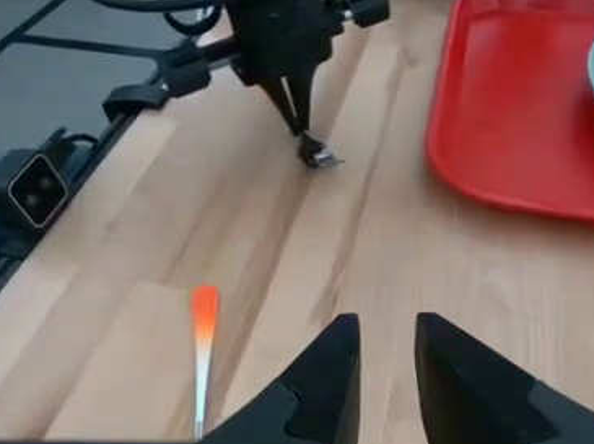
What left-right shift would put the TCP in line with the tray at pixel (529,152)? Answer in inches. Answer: 5.9 to the right
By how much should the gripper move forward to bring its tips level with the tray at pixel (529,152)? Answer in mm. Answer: 331
